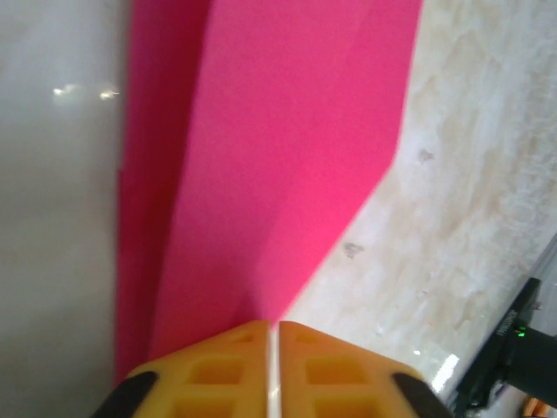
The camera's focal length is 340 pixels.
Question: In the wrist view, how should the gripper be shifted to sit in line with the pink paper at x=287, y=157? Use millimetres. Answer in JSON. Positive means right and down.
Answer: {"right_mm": 3, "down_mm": -46}

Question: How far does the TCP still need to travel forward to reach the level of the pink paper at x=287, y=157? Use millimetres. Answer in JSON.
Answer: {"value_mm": 17}

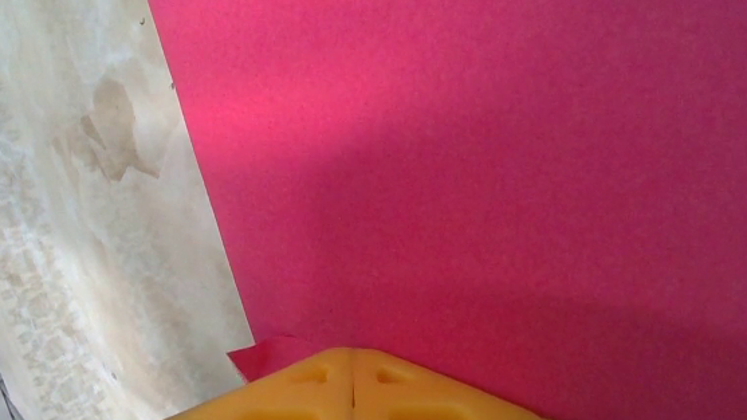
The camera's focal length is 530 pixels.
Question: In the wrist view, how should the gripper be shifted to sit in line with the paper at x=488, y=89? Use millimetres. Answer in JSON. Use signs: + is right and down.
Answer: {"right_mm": 14, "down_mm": -55}

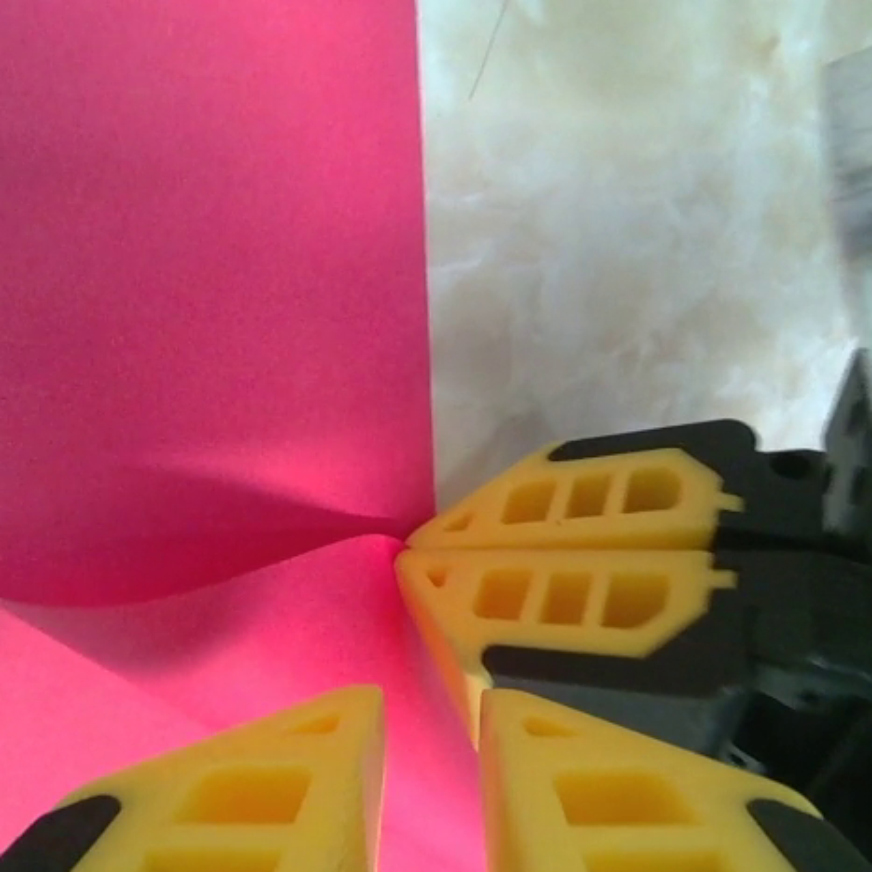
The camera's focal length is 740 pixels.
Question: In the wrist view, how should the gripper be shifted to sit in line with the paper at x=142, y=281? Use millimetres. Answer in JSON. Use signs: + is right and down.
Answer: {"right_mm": -45, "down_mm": -46}

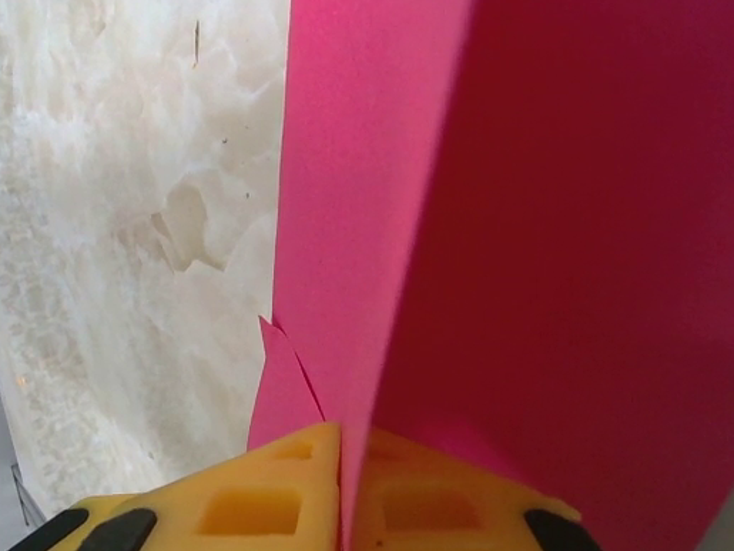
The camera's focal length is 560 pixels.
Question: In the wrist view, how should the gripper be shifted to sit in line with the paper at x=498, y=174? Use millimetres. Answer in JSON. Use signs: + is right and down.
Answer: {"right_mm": 21, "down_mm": -46}

